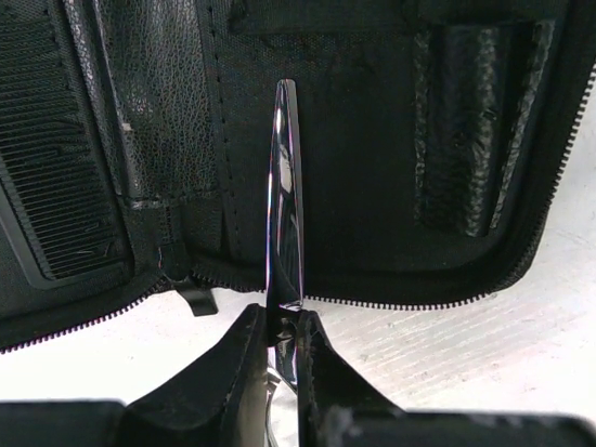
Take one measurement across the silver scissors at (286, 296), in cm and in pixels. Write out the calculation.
Physical span ≈ 1.1 cm
Opposite edges: (266, 296), (303, 297)
Apparent span = √((303 - 266)² + (297 - 296)²) = 37 px
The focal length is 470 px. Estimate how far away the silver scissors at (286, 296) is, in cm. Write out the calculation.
Distance = focal length × physical span / apparent span = 470 × 1.1 / 37 = 14.0 cm
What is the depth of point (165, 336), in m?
0.175
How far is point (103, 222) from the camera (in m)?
0.133
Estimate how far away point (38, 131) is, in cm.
11.5
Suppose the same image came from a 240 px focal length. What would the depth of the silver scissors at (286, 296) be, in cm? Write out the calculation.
Distance = focal length × physical span / apparent span = 240 × 1.1 / 37 = 7.1 cm
